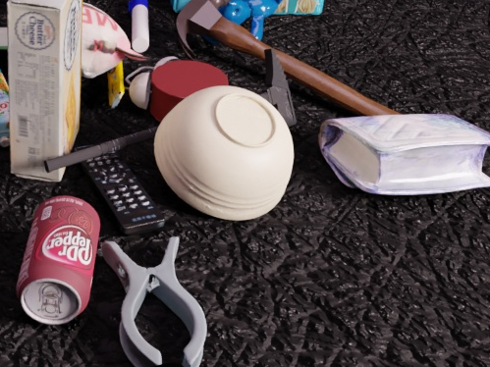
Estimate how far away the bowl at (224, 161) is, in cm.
93.4
